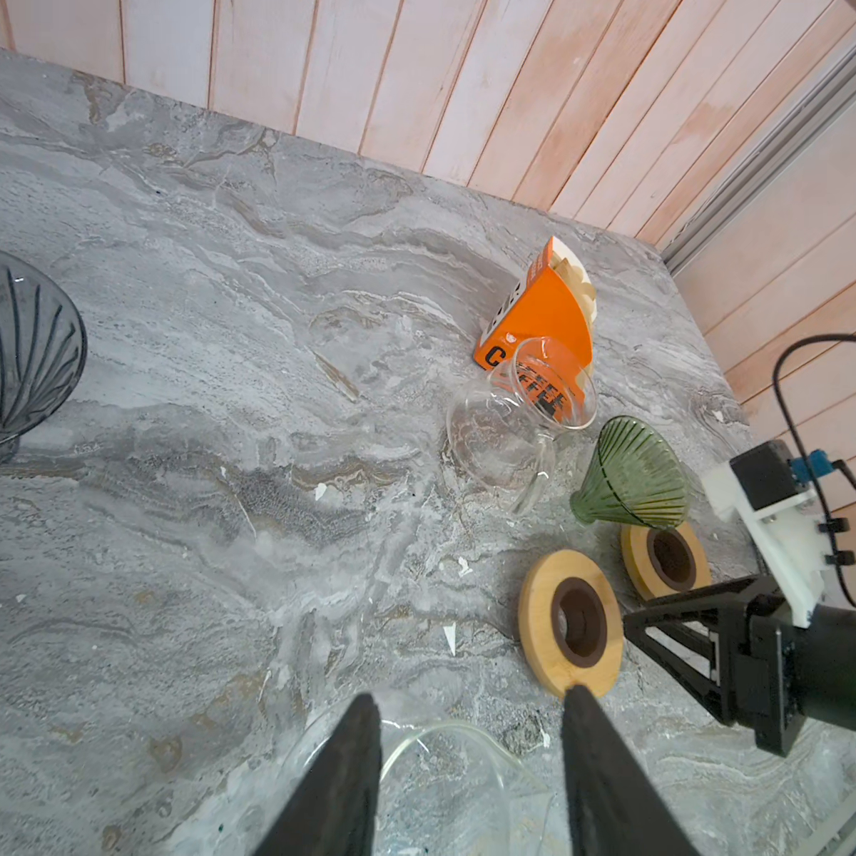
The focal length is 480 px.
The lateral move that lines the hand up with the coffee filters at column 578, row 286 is 9.5 centimetres to the right.
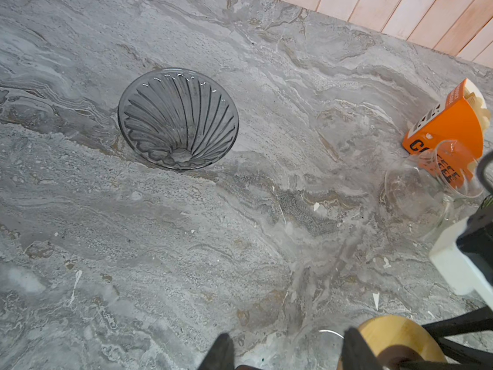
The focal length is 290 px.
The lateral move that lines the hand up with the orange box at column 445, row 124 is 23.7 centimetres to the right.
